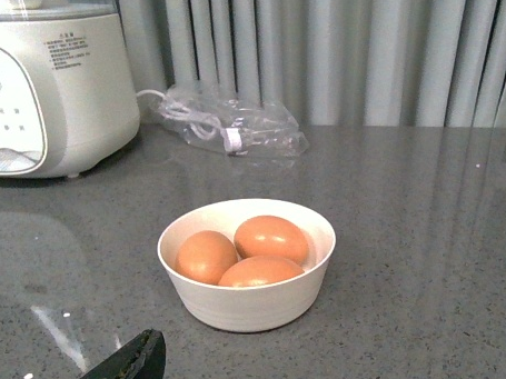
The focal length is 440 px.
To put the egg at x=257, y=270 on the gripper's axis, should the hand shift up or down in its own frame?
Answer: down
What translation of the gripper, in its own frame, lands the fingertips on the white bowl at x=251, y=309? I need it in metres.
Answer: 0.037 metres to the left, 0.095 metres down, 0.133 metres forward
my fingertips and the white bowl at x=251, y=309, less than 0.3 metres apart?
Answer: yes
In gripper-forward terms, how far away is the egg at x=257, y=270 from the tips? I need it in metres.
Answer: roughly 0.152 metres
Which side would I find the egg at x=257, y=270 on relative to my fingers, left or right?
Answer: left
